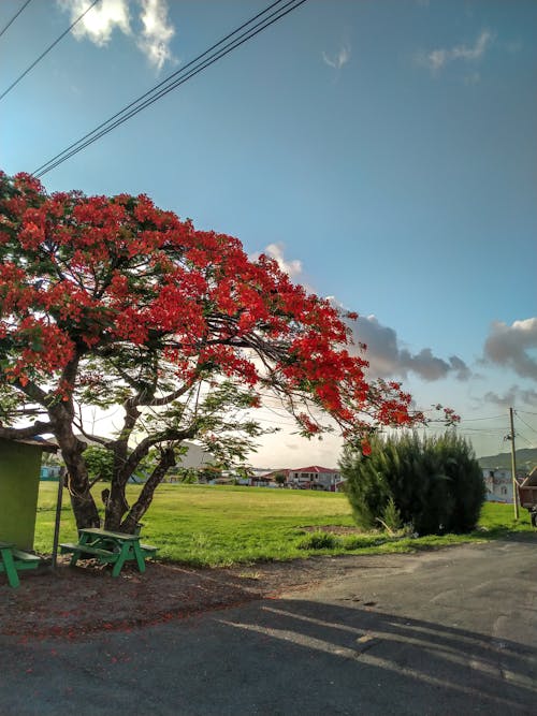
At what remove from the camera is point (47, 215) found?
390 inches

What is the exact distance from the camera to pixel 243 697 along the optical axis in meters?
4.89

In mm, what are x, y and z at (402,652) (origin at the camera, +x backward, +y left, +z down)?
(-6223, -1574, 3463)

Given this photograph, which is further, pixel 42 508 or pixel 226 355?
pixel 42 508

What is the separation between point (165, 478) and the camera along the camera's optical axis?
12.4m

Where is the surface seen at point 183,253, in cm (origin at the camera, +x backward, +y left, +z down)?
(-1075, 174, -212)

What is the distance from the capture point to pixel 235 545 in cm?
1794

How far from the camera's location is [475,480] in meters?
23.8

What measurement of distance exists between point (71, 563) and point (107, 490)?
221 centimetres

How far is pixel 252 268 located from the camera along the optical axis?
1068cm

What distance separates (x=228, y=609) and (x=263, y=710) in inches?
140

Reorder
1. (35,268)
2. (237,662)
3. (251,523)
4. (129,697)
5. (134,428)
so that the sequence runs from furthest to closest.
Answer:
(251,523)
(134,428)
(35,268)
(237,662)
(129,697)

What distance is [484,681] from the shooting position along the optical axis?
5.48 meters

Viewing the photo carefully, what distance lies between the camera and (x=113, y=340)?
941 centimetres

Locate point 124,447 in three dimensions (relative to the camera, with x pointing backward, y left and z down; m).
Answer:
(-11.86, 3.24, 2.00)

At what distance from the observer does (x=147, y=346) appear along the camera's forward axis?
9.98m

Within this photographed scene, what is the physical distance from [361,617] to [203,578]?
3705mm

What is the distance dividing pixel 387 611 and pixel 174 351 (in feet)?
18.7

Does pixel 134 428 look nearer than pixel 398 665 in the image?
No

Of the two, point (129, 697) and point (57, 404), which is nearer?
point (129, 697)

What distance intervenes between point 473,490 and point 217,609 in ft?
61.0

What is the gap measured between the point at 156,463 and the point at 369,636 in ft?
22.4

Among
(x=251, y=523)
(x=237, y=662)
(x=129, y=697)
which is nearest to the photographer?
(x=129, y=697)
